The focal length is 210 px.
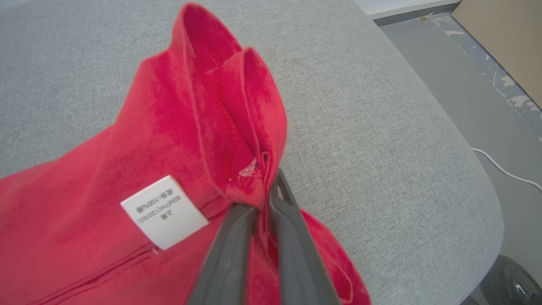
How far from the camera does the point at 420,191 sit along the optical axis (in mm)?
171

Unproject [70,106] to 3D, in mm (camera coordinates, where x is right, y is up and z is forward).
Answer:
(-168, 52, 166)

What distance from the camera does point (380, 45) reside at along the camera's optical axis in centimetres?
23.3

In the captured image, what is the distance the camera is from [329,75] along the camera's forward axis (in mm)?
199

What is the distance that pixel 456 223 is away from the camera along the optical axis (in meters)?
0.17

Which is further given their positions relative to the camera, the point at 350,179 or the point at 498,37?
the point at 498,37

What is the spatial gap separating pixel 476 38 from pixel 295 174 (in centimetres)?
106.5

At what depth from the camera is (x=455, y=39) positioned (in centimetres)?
73.3

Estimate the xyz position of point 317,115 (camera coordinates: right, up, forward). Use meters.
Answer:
(0.040, 0.047, 0.182)

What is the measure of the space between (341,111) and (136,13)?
23.9cm

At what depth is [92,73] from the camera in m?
0.18

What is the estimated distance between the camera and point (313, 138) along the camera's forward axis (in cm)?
17.4

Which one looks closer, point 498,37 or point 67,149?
point 67,149

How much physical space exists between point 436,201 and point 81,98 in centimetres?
31.1

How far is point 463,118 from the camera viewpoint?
0.60 m

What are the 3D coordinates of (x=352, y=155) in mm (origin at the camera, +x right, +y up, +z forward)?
(68, 11, 173)

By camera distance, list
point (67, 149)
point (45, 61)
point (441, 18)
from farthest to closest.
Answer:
1. point (441, 18)
2. point (45, 61)
3. point (67, 149)

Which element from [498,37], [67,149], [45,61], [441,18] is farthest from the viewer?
[441,18]

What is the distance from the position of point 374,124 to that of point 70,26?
322mm

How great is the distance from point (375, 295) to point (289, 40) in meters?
0.24

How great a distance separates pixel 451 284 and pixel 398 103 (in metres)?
0.16

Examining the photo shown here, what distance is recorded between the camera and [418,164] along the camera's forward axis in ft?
0.59
